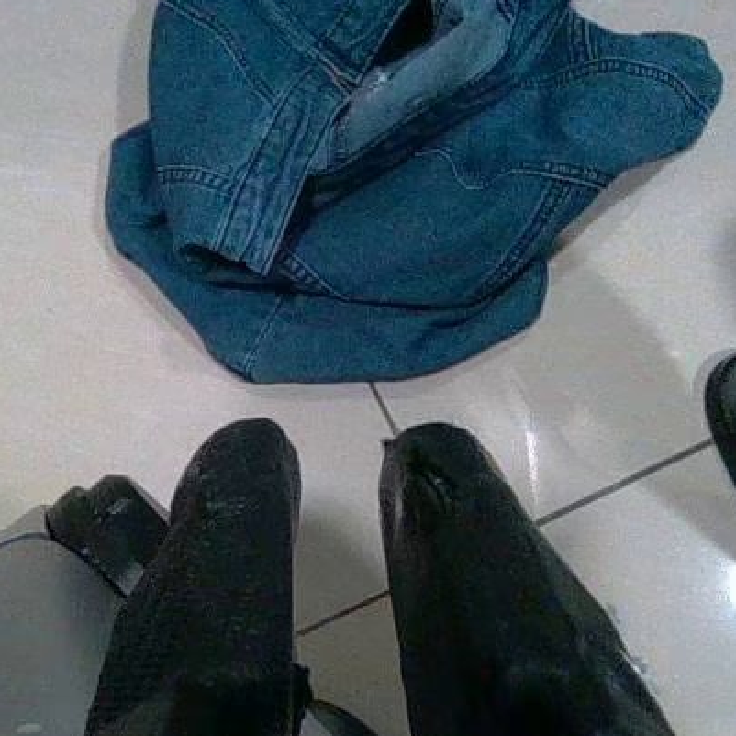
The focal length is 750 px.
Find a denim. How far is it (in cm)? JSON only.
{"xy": [358, 167], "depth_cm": 45.3}
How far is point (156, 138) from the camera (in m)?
0.463
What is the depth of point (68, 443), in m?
0.492
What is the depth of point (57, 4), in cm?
54.9
